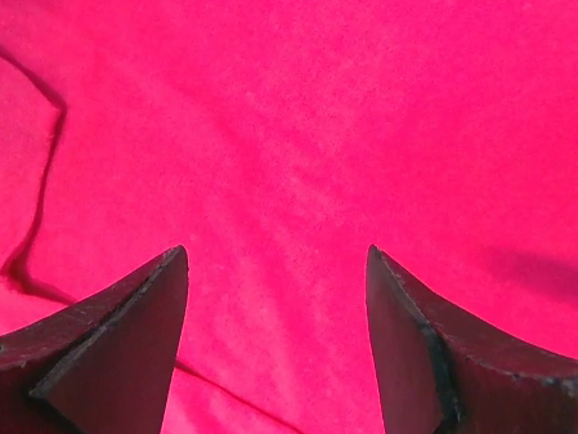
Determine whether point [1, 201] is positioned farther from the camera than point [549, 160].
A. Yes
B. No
A. Yes
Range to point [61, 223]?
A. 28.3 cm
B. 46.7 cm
A. 28.3 cm
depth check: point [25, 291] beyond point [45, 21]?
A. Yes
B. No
A. Yes
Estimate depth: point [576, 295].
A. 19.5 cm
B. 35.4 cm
A. 19.5 cm
